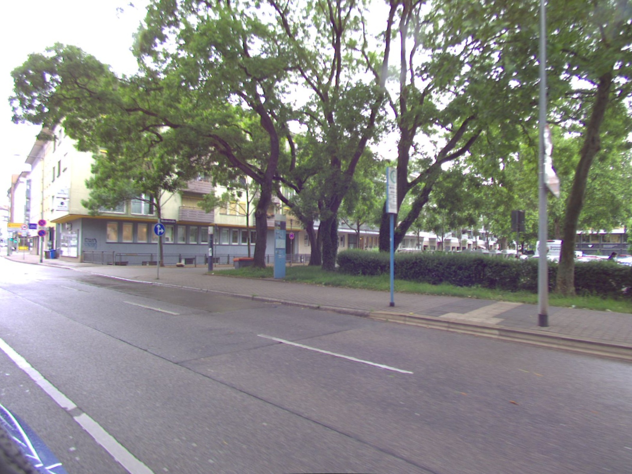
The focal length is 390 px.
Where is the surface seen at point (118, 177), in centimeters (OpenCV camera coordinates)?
(-1212, -355, 2481)

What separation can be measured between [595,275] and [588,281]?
25 cm

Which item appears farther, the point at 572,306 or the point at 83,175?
the point at 83,175

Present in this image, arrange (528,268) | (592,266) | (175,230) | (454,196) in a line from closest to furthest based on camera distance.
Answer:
(592,266) → (528,268) → (454,196) → (175,230)

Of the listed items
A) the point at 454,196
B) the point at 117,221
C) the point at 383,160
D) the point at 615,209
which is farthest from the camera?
the point at 615,209

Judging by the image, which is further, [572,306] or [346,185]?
[346,185]

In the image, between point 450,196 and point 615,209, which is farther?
point 615,209

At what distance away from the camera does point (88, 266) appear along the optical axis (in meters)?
29.1

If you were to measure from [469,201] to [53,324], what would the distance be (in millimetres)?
19515

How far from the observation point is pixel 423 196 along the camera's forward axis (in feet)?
72.6

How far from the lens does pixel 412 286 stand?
13.2 metres

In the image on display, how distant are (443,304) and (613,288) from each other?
554 centimetres

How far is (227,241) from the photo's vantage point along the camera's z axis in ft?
145

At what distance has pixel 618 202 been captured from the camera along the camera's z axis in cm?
4823

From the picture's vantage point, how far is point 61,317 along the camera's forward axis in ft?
27.2

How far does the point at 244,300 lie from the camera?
40.6 ft

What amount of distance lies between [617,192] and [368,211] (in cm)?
3313

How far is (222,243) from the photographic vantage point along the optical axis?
43593mm

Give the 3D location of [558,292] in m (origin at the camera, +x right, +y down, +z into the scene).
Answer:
(7.63, 1.69, 12.03)

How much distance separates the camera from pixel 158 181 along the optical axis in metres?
26.1

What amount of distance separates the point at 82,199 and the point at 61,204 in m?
1.44

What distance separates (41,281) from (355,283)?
44.7 ft

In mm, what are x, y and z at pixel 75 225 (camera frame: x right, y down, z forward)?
(-20976, -960, 35443)
